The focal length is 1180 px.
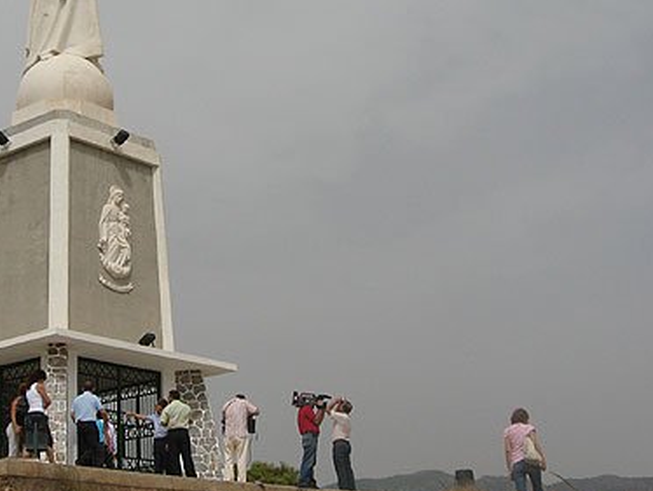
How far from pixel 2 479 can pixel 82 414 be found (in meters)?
3.05

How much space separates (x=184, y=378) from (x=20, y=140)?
497cm

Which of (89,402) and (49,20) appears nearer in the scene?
(89,402)

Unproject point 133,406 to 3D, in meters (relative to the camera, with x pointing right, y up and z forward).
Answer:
(-3.26, -2.71, 20.05)

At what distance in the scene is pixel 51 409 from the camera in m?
18.1

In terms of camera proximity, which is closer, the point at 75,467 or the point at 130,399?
the point at 75,467

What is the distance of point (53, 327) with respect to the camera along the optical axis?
713 inches

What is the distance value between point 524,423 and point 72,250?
9.40 meters

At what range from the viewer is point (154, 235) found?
68.8 ft

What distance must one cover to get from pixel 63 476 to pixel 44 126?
29.0 ft

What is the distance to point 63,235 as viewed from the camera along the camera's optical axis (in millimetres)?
18897

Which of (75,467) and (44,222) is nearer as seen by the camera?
(75,467)

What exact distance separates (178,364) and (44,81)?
18.2ft

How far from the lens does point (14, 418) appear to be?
1462cm

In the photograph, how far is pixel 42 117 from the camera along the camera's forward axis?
20.1 metres

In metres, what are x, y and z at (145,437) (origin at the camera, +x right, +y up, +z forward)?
(-2.97, -3.15, 19.52)

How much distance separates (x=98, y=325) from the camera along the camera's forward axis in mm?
19007

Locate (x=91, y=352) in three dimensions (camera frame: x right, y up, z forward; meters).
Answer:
(-3.73, -1.69, 18.78)

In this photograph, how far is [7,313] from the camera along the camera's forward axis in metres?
19.1

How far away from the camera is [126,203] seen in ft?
67.1

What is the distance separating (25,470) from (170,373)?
8139 mm
